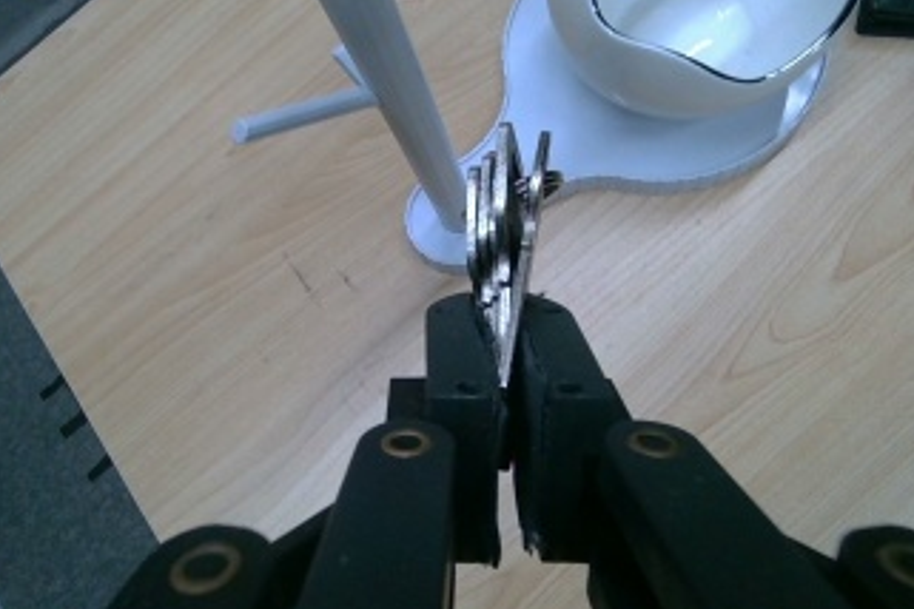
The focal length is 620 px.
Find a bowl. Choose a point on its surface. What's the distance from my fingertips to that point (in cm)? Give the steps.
Where the fingertips would meet: pixel (483, 351), depth ≈ 11.4 cm
Bowl: pixel (738, 46), depth ≈ 31.7 cm
Ahead = object depth − fingertip depth = 31.7 − 11.4 = 20.3 cm
Right of the fingertips ≈ 15.0 cm
Down from the fingertips ≈ -14.4 cm
Distance = √(ahead² + right² + down²) = √(20.3² + 15.0² + (-14.4)²) = 29.1 cm
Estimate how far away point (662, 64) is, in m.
0.252
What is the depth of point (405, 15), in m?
0.383
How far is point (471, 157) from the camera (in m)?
0.337
